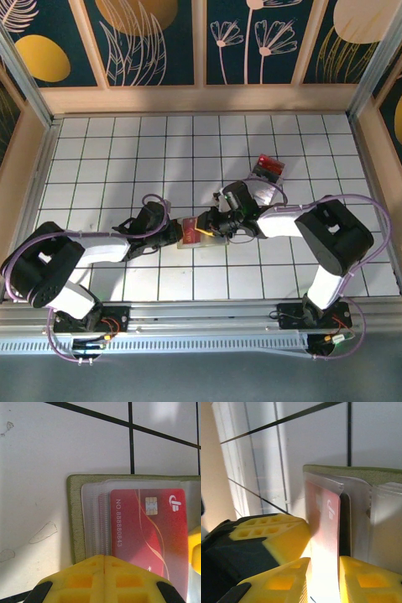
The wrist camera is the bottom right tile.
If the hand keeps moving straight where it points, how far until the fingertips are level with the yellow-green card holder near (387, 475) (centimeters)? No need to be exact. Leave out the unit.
1
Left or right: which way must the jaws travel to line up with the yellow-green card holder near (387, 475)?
right
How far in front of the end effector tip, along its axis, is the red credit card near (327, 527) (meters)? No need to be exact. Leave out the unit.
0.03
